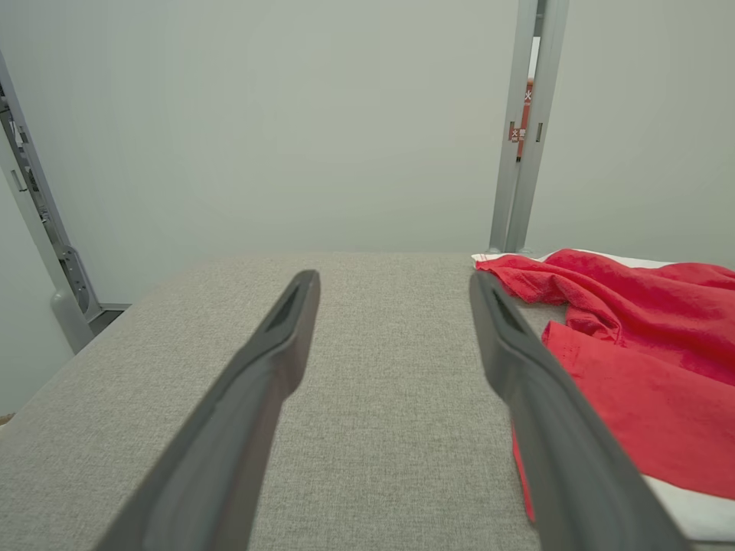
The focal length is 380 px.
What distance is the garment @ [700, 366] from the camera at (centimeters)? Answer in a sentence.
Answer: In this image, the depth of the garment @ [700, 366] is roughly 26.1cm.
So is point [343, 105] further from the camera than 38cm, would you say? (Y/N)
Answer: Y.
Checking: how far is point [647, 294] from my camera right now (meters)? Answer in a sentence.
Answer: The depth of point [647, 294] is 0.311m.
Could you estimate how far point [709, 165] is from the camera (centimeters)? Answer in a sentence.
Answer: Point [709, 165] is at a depth of 68.4cm.
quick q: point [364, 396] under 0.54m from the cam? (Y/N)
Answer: Y.
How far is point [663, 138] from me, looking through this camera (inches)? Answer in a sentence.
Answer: Seen from the camera, point [663, 138] lies at a depth of 26.3in.
